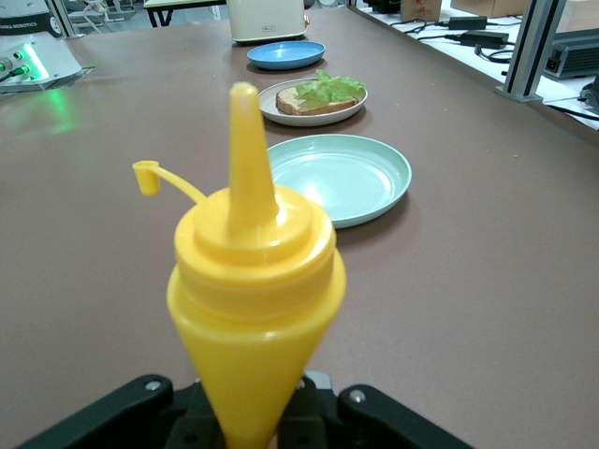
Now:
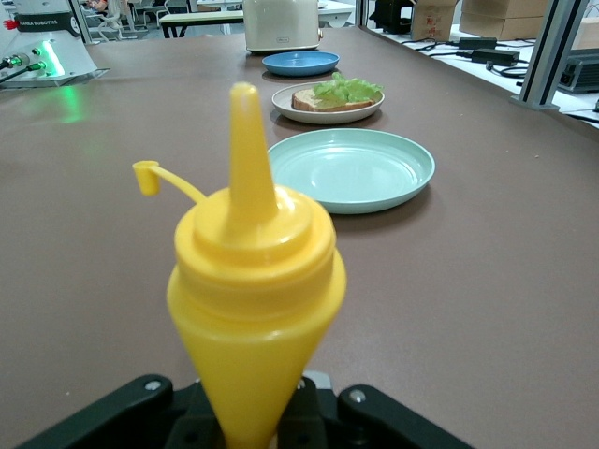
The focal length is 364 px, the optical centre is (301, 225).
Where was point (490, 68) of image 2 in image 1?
[479, 52]
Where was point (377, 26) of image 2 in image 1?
[366, 5]
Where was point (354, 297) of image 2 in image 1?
hidden
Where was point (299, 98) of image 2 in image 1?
[283, 99]
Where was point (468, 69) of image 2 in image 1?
[456, 55]
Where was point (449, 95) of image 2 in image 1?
[435, 87]
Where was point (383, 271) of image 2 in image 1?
[358, 289]
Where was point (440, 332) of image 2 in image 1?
[407, 351]
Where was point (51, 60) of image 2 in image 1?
[34, 63]
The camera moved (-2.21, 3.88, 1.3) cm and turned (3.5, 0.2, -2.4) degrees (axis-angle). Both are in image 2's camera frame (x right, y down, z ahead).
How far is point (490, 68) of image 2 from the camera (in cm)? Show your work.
In image 1: (479, 52)
Lens distortion: small
Corrected for the turn = (479, 52) rotated by (-3.5, -0.2, 2.4) degrees = (479, 86)
Parallax in y = 86 - 68 = 18 px
Pixels from centre = 86 - 225 = -139 px
Depth = (focal length * move down - pixels from centre * move ahead) / parallax = (364 * 3.88 - (-139) * 1.3) / 18 = (1412.32 - (-180.7)) / 18 = 1593.02 / 18 = 88.5 cm
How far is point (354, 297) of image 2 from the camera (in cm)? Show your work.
In image 1: hidden, so can't triangulate
Depth by eye ~ 28.0 cm
